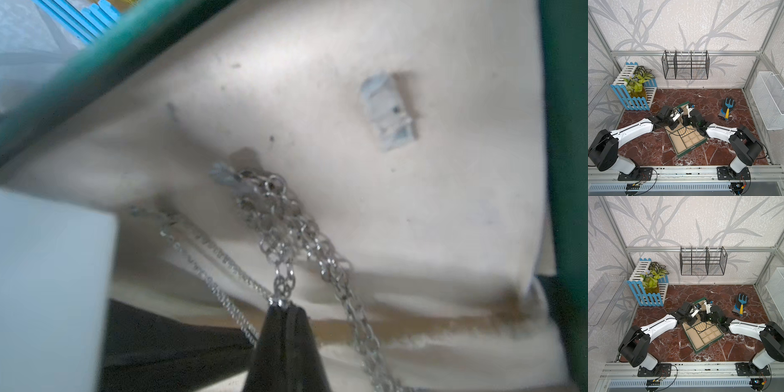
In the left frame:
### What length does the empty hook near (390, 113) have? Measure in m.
0.017

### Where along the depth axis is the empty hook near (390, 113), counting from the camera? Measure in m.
0.060

